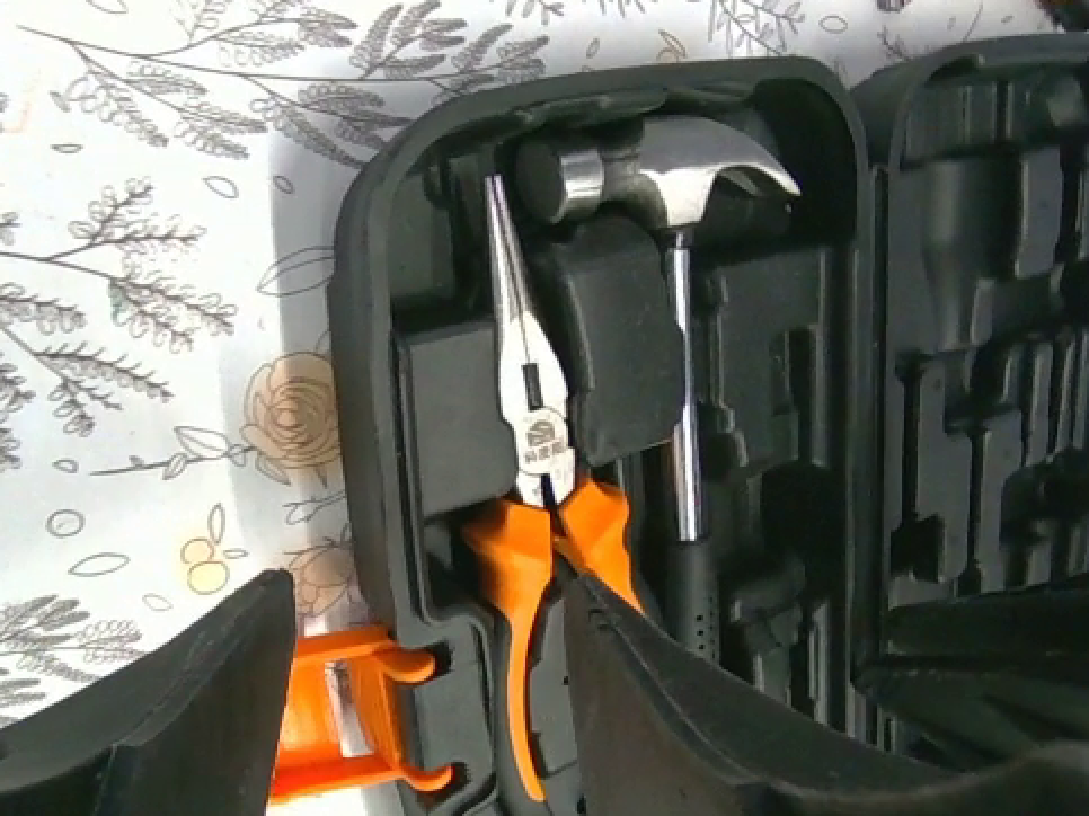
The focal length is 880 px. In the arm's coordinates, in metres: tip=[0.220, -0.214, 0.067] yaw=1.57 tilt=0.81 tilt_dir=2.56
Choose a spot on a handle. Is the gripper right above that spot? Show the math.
Handle: pixel (510, 537)
Going straight down, the gripper lands at: (298, 509)
Gap right in the picture ≈ 0.041 m
Gap up in the picture ≈ -0.006 m
Picture right, in the arm's axes = (cos(yaw), sin(yaw)) = (cos(1.57), sin(1.57)) = (0.001, 1.000)
Picture up, in the arm's axes = (-sin(yaw), cos(yaw)) = (-1.000, 0.001)
Move = gap right * picture right + gap up * picture up = 0.041 * (0.001, 1.000) + (-0.006) * (-1.000, 0.001) = (0.006, 0.041) m
New position = tip + move = (0.220, -0.214) + (0.006, 0.041) = (0.226, -0.173) m
Length of the move = sqrt(0.006^2 + 0.041^2) = 0.041 m
Lined up (within 0.02 m)? 0.041 >= 0.02, so no
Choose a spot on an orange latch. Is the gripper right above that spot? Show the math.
Orange latch: pixel (359, 661)
Going straight down, the gripper lands at: (298, 509)
Gap right in the picture ≈ 0.008 m
Gap up in the picture ≈ -0.033 m
Picture right, in the arm's axes = (cos(yaw), sin(yaw)) = (cos(1.57), sin(1.57)) = (0.001, 1.000)
Picture up, in the arm's axes = (-sin(yaw), cos(yaw)) = (-1.000, 0.001)
Move = gap right * picture right + gap up * picture up = 0.008 * (0.001, 1.000) + (-0.033) * (-1.000, 0.001) = (0.033, 0.008) m
New position = tip + move = (0.220, -0.214) + (0.033, 0.008) = (0.253, -0.206) m
Length of the move = sqrt(0.033^2 + 0.008^2) = 0.034 m
Lined up (within 0.02 m)? 0.034 >= 0.02, so no
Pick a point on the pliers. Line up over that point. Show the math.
Pliers: pixel (569, 515)
Going straight down, the gripper lands at: (298, 509)
Gap right in the picture ≈ 0.057 m
Gap up in the picture ≈ -0.003 m
Picture right, in the arm's axes = (cos(yaw), sin(yaw)) = (cos(1.57), sin(1.57)) = (0.001, 1.000)
Picture up, in the arm's axes = (-sin(yaw), cos(yaw)) = (-1.000, 0.001)
Move = gap right * picture right + gap up * picture up = 0.057 * (0.001, 1.000) + (-0.003) * (-1.000, 0.001) = (0.003, 0.057) m
New position = tip + move = (0.220, -0.214) + (0.003, 0.057) = (0.223, -0.157) m
Length of the move = sqrt(0.003^2 + 0.057^2) = 0.057 m
Lined up before moving (within 0.02 m)? 0.057 >= 0.02, so no
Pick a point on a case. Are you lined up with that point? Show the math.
Case: pixel (921, 334)
Going straight down, the gripper lands at: (298, 509)
Gap right in the picture ≈ 0.195 m
Gap up in the picture ≈ 0.035 m
Picture right, in the arm's axes = (cos(yaw), sin(yaw)) = (cos(1.57), sin(1.57)) = (0.001, 1.000)
Picture up, in the arm's axes = (-sin(yaw), cos(yaw)) = (-1.000, 0.001)
Move = gap right * picture right + gap up * picture up = 0.195 * (0.001, 1.000) + 0.035 * (-1.000, 0.001) = (-0.035, 0.195) m
New position = tip + move = (0.220, -0.214) + (-0.035, 0.195) = (0.185, -0.019) m
Length of the move = sqrt((-0.035)^2 + 0.195^2) = 0.198 m
Lined up (within 0.02 m)? 0.198 >= 0.02, so no
